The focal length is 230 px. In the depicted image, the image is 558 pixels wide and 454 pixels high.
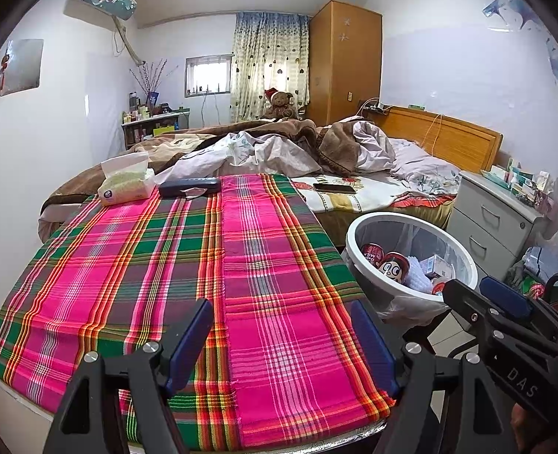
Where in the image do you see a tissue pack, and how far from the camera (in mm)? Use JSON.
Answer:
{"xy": [126, 181], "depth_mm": 435}

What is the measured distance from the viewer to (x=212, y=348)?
0.178m

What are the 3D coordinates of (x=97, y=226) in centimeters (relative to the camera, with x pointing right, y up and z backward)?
(-37.1, 0.9, -35.6)

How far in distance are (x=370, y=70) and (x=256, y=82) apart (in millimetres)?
1298

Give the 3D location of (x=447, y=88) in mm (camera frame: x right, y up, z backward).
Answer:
(1145, 978, -1019)

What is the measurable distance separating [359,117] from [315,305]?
170.1 centimetres

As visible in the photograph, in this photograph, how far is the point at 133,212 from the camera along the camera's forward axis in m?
0.409

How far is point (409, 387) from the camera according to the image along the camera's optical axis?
49mm

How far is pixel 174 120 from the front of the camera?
2.153m

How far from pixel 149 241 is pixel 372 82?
2.372 metres

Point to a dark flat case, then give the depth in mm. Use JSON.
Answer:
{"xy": [190, 183], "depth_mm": 467}

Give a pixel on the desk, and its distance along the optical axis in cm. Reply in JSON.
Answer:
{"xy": [196, 268], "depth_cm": 27.5}

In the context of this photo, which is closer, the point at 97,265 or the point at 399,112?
the point at 97,265

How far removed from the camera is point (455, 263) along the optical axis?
1.069 feet

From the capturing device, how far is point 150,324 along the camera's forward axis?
193mm

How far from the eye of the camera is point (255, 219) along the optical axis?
1.273 ft

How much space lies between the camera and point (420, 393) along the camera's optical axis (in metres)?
0.045

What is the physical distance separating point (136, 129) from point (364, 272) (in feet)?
8.934

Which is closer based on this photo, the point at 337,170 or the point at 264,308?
the point at 264,308

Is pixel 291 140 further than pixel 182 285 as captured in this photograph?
Yes
